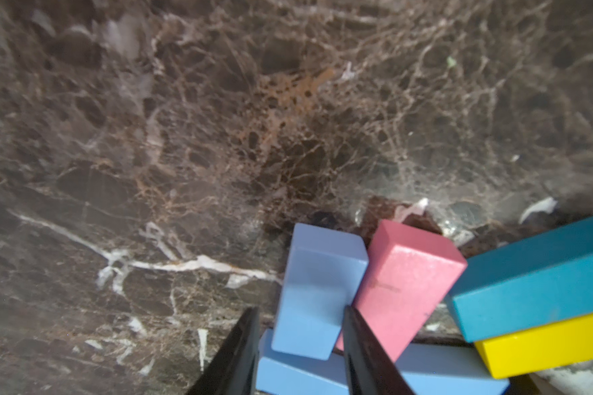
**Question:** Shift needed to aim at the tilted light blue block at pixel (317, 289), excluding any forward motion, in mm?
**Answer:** Right: 6 millimeters; up: 16 millimeters.

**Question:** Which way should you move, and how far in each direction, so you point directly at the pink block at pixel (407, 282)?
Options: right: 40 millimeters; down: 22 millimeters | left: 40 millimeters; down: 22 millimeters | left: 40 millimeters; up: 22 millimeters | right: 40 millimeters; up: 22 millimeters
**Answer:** right: 40 millimeters; up: 22 millimeters

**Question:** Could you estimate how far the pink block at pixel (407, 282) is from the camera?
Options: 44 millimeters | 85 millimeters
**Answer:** 85 millimeters

